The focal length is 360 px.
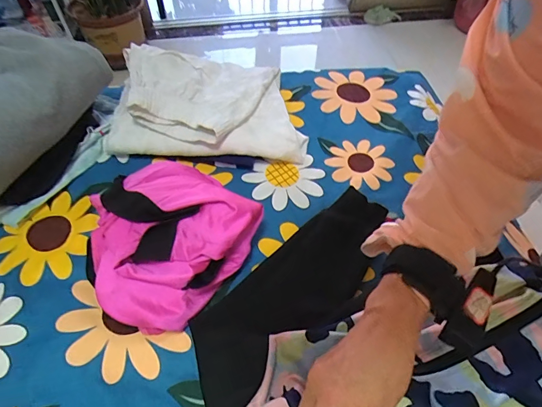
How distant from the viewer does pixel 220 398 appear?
36.3 cm

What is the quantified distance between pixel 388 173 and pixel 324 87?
0.830 ft

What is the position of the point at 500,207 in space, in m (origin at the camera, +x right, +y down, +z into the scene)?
(0.201, 0.003, 0.317)

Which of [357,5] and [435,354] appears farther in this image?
[357,5]

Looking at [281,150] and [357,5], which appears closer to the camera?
[281,150]

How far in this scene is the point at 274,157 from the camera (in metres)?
0.577

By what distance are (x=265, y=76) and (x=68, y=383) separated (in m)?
0.538

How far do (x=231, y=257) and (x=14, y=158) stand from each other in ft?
1.070

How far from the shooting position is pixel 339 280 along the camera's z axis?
47.4 cm

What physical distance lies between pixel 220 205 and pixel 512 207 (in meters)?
0.292

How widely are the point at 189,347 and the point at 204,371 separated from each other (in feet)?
0.170

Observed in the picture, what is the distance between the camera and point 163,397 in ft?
1.312

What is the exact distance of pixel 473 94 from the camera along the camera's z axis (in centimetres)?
30.2

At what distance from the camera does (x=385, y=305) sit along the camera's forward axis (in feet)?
1.026

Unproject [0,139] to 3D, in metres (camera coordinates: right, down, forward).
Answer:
(-0.348, -0.082, 0.468)

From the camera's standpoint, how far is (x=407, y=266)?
308mm

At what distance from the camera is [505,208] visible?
0.318 meters

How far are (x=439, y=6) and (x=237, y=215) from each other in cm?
222.6

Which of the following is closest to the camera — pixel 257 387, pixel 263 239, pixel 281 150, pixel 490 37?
pixel 490 37

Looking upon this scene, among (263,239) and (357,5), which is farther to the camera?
(357,5)

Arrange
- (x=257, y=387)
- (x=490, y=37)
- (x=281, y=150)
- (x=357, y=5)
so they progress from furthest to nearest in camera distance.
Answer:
(x=357, y=5), (x=281, y=150), (x=257, y=387), (x=490, y=37)

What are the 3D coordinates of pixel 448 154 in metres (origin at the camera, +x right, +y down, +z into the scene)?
(0.155, -0.043, 0.317)

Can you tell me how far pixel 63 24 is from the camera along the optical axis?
170.2 centimetres
